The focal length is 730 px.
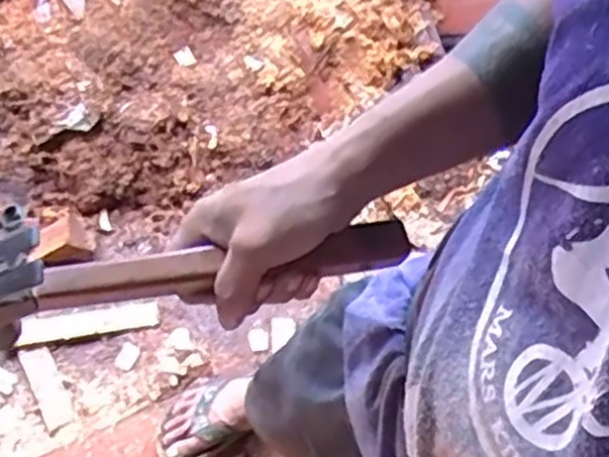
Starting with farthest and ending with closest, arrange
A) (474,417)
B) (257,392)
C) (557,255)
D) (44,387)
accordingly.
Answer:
(44,387) → (257,392) → (474,417) → (557,255)

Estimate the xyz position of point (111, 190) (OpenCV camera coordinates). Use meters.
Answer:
(-0.384, -0.075, 1.445)

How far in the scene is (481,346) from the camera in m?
0.345

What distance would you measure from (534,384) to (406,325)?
8.17 inches

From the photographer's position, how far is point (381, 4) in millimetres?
1496

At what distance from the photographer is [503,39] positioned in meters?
0.454

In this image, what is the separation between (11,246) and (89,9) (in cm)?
125.1

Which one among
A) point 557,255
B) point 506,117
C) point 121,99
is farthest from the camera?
point 121,99

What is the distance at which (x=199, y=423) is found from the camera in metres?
1.191

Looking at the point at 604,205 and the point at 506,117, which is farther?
the point at 506,117

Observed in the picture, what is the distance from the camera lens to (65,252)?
139.6 cm

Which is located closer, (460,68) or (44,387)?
(460,68)

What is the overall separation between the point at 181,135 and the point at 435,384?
1.159m

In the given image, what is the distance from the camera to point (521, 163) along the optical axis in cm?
32.2

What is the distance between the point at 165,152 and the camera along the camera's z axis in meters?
1.452

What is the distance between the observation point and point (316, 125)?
148.1 centimetres

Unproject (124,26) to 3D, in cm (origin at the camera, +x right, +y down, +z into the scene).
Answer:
(-36.5, -40.9, 147.5)

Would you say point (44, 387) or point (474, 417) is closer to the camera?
point (474, 417)

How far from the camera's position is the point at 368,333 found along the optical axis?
0.528 m

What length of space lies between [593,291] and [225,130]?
1245 mm

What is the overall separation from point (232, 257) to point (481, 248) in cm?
13.9

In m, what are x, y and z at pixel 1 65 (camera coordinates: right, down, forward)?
(-0.625, -0.335, 1.494)

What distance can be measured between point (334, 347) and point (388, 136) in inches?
8.42
